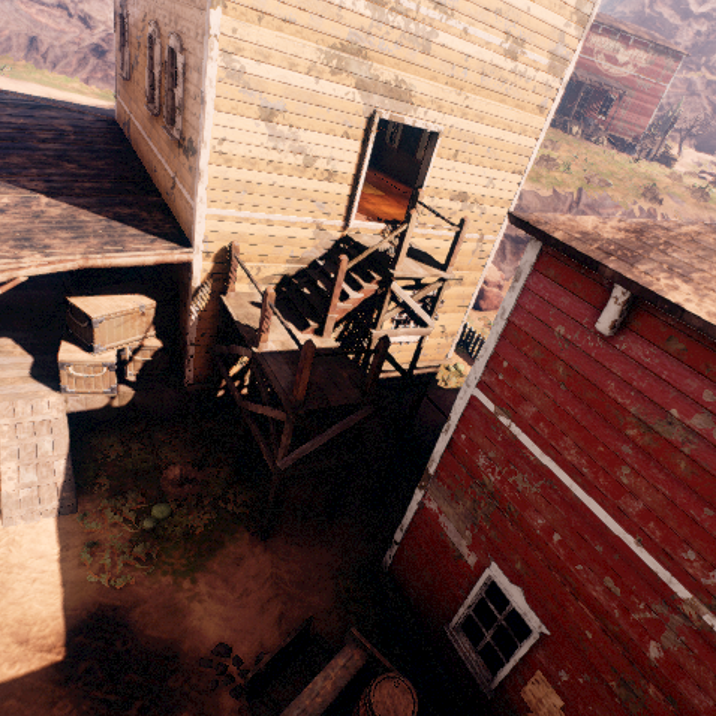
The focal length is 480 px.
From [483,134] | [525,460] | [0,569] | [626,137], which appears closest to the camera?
[525,460]

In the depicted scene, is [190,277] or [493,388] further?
[190,277]

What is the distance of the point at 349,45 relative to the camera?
8653 millimetres

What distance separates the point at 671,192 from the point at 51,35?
4827cm

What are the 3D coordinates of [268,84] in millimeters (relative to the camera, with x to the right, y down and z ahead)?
(-1493, -4605, 8392)

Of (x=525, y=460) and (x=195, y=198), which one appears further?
(x=195, y=198)

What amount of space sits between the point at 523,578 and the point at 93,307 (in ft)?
29.3

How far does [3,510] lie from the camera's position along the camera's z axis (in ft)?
27.6

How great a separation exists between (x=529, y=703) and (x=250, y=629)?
444 cm

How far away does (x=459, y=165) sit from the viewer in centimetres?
1119

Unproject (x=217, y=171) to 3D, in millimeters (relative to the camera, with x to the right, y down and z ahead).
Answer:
(-2479, -3296, 8793)

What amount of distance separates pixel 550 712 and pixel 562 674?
0.56 metres

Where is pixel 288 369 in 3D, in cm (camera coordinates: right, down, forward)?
(-119, 22, 833)

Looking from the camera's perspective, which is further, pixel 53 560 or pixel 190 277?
pixel 190 277

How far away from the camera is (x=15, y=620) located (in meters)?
7.12

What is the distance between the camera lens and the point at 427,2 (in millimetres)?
8854

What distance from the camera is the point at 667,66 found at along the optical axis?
36.4 m

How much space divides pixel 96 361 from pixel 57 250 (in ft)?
7.31

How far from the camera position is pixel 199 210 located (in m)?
8.99

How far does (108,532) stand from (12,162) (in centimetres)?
897

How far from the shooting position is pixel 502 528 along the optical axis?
5.78 metres

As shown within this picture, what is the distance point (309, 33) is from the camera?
325 inches

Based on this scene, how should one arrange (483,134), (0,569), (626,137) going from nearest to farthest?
(0,569) → (483,134) → (626,137)
